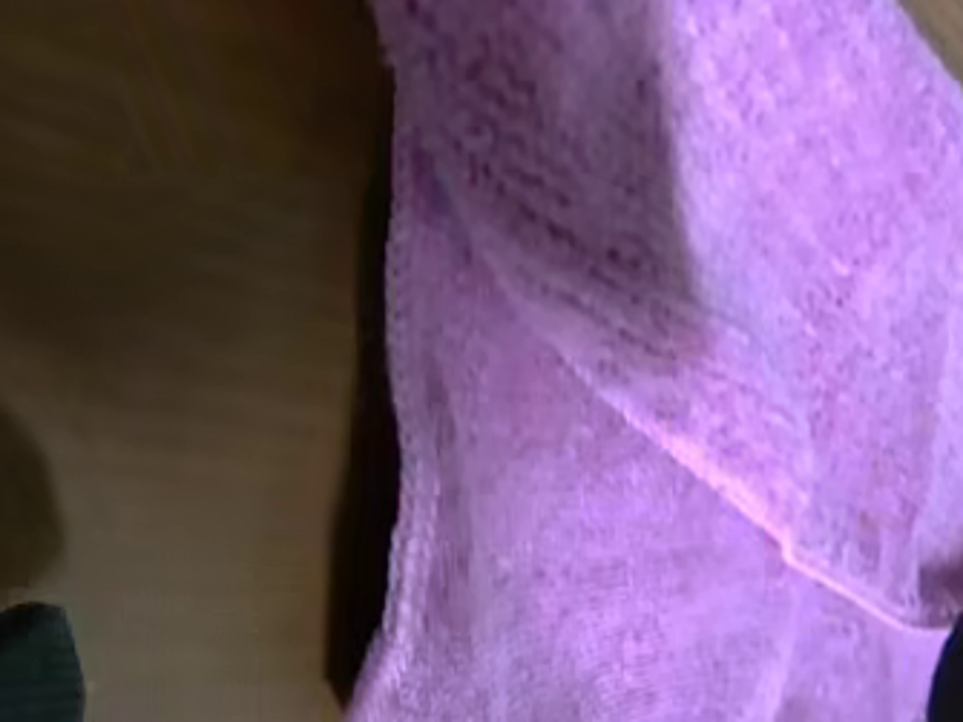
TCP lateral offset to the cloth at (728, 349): 0.039m to the right
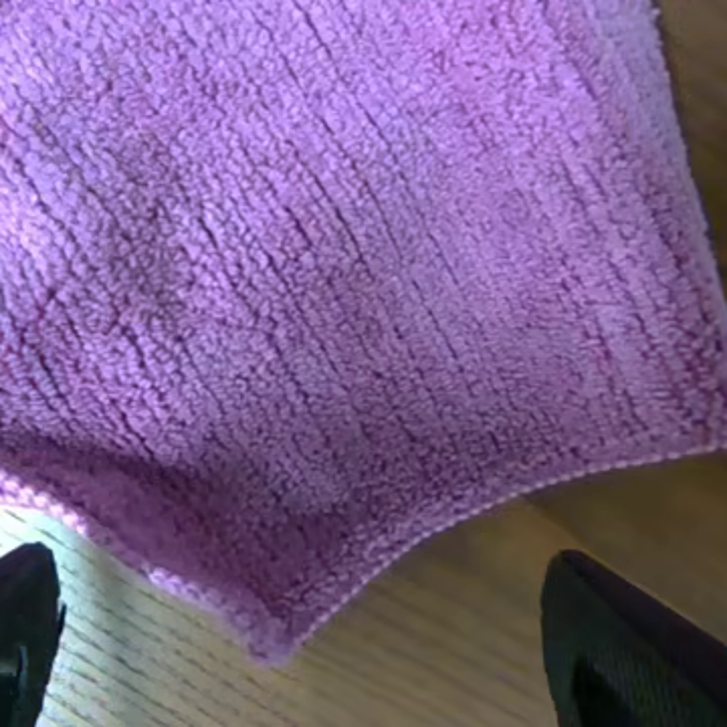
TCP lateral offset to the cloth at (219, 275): 0.014m to the left
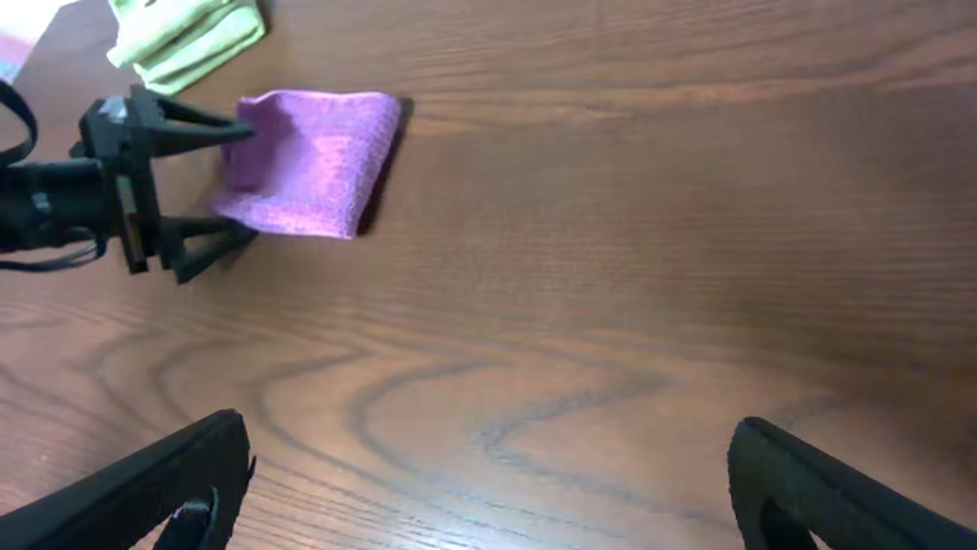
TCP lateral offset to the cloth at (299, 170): 0.149m to the left
